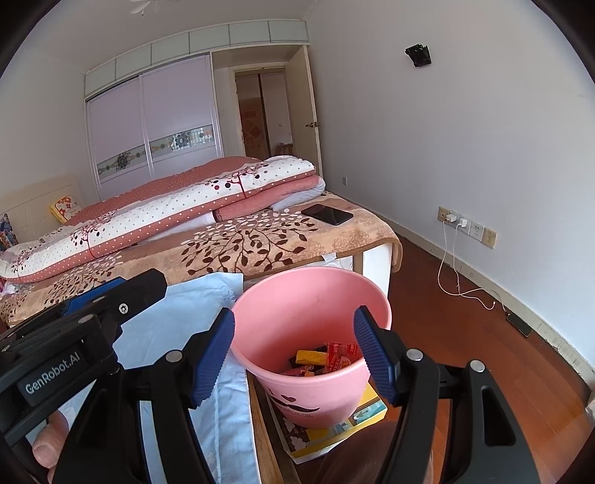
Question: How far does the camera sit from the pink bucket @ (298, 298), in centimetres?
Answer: 41cm

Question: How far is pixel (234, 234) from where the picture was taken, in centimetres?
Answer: 60cm

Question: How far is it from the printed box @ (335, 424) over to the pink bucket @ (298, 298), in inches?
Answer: 10in

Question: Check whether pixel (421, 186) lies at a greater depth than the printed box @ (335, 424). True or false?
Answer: true

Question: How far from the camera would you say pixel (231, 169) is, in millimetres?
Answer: 1329mm

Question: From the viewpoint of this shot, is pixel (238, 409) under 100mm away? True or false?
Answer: false

